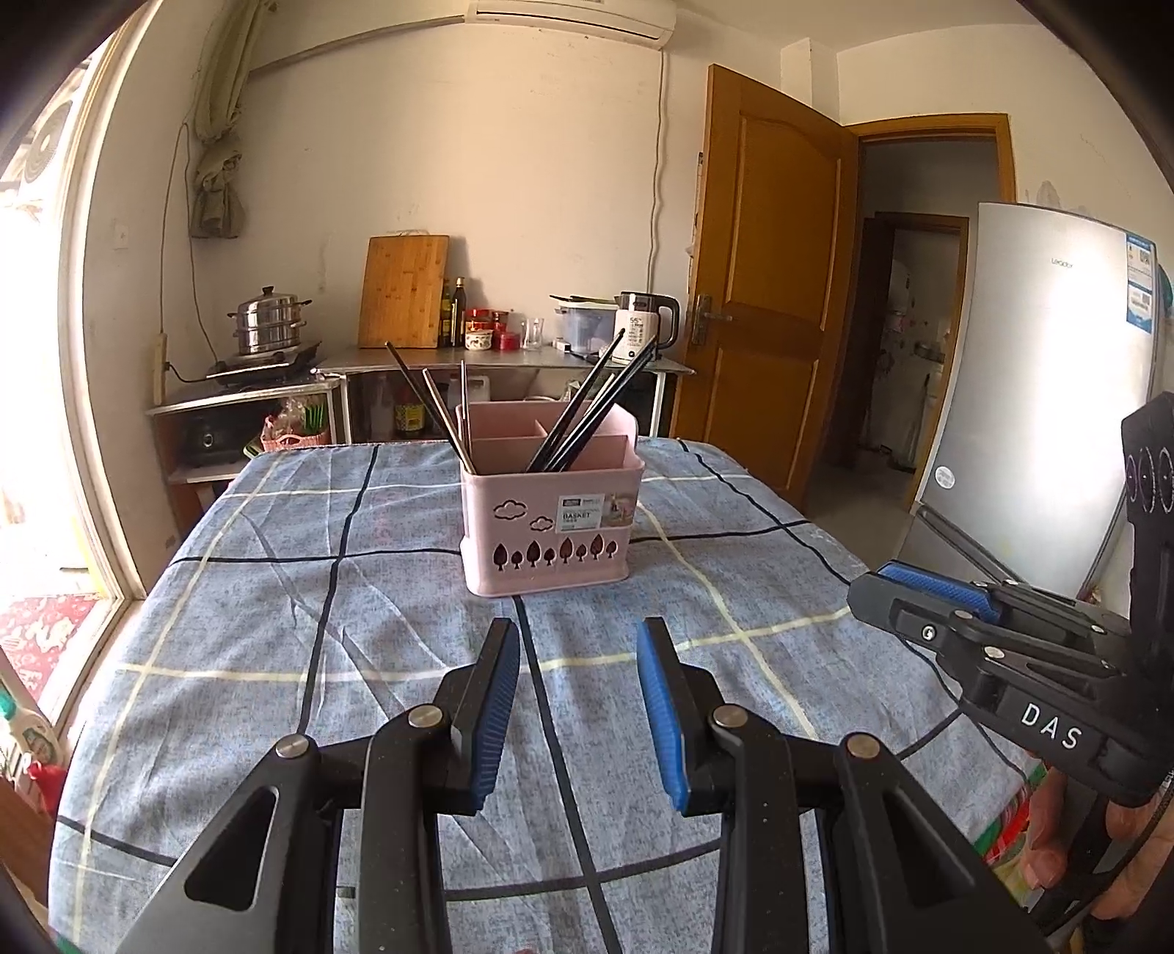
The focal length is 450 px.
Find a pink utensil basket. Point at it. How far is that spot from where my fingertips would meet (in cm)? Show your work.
Where the fingertips would meet: at (580, 631), depth ~ 13.1 cm
Pink utensil basket: at (536, 531), depth ~ 36.4 cm
Forward = object depth - fingertip depth = 36.4 - 13.1 = 23.3 cm
Right of the fingertips ~ -3.7 cm
Down from the fingertips ~ -2.1 cm
Distance = sqrt(forward**2 + right**2 + down**2) = sqrt(23.3**2 + (-3.7)**2 + (-2.1)**2) = 23.7 cm
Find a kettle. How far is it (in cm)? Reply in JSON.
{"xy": [637, 316], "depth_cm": 130.9}
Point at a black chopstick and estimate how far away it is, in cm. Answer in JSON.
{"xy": [548, 445], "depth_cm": 35.9}
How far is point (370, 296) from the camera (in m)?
1.393
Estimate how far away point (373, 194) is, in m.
1.241
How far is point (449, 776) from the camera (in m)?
0.067
